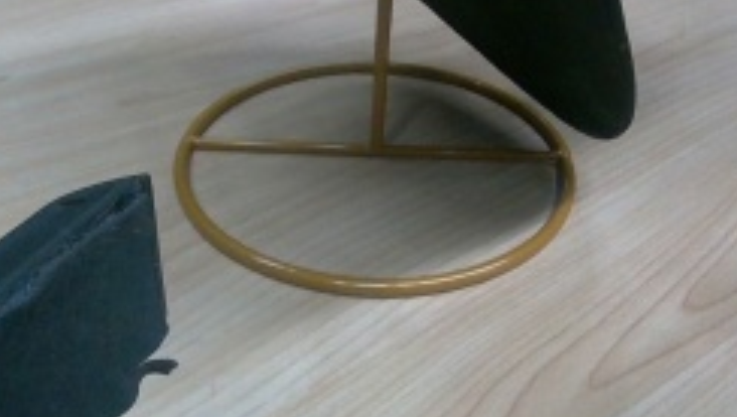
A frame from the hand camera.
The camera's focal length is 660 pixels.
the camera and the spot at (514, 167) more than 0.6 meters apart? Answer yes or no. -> No.
